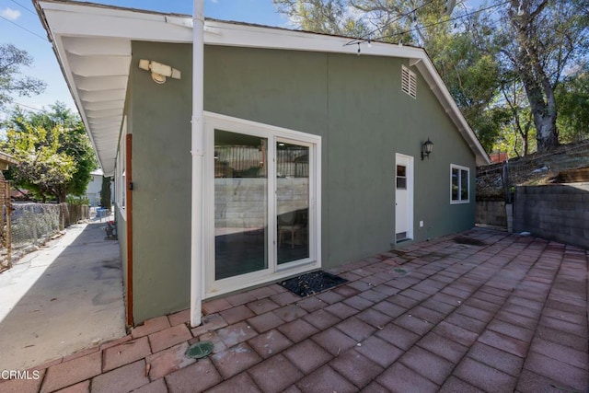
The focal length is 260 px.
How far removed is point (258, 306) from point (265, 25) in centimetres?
319

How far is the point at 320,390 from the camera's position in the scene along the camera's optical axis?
5.50 feet

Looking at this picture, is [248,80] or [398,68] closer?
[248,80]

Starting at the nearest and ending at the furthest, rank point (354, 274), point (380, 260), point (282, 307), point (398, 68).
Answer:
1. point (282, 307)
2. point (354, 274)
3. point (380, 260)
4. point (398, 68)

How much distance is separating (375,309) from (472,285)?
1.75 meters

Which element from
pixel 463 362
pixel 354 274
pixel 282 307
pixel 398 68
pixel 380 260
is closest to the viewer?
pixel 463 362

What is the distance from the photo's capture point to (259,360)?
1965mm

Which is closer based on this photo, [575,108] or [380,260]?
[380,260]

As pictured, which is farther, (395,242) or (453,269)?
(395,242)

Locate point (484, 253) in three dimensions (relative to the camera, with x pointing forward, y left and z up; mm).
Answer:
(5434, -4014, -1205)

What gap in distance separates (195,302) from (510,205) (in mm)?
10084

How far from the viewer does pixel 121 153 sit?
200 inches

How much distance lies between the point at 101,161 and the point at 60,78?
7.23 meters

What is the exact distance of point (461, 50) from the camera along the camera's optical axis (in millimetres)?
11508

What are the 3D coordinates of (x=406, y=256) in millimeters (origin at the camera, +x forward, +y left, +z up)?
(5039, -2190, -1172)

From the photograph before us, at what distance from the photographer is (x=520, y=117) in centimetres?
1503

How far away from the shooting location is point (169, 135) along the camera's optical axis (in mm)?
2645

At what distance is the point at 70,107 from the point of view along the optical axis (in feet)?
59.2

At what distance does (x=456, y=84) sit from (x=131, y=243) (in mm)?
14891

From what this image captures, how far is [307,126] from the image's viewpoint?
3863 mm

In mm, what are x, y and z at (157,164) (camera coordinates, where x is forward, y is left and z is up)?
(2576, 1368, 323)

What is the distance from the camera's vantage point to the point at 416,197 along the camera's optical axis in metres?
6.27

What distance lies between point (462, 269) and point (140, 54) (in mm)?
5338
